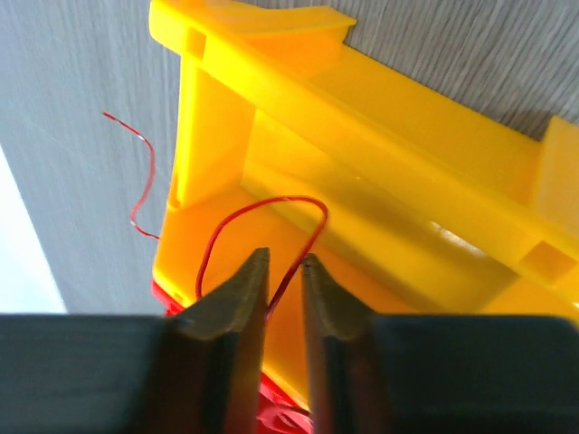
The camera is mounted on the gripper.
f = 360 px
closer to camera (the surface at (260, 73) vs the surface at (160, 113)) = The surface at (260, 73).
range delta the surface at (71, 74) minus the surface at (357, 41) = 138 millimetres.
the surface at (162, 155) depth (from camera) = 255 millimetres.
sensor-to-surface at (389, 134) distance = 73 millimetres.
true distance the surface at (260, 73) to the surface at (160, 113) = 175 millimetres.
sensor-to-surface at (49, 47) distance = 277 millimetres.
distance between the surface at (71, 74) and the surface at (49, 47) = 27 millimetres.
